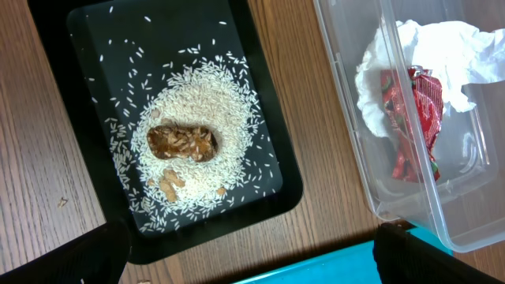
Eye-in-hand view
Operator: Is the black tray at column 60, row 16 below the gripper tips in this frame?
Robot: no
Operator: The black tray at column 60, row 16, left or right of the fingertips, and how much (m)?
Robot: 0.189 metres to the left
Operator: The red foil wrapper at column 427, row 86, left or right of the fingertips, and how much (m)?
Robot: 0.179 metres to the right
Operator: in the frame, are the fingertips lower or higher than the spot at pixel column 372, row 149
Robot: lower
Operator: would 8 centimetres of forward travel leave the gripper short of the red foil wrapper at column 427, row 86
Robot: yes
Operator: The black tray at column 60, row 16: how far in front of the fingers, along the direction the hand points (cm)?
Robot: 20.7 centimetres
